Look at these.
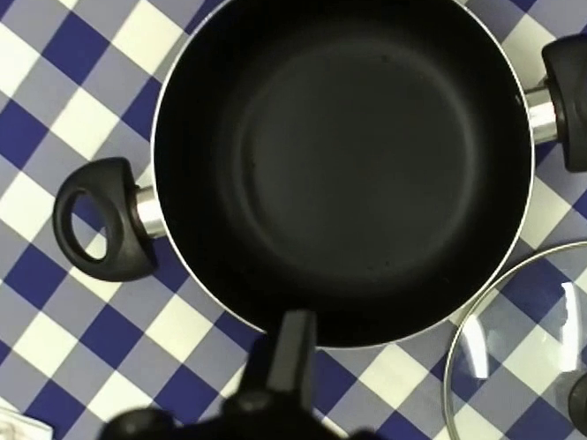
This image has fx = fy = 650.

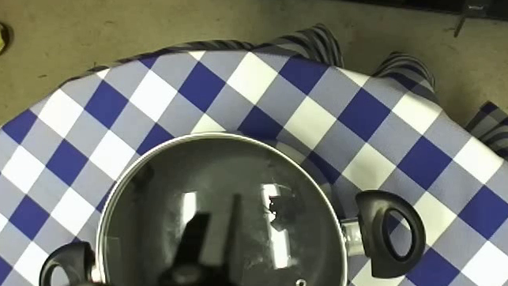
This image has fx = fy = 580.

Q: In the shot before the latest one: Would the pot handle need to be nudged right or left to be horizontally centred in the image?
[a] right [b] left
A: [a] right
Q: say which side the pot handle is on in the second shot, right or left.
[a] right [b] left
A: [a] right
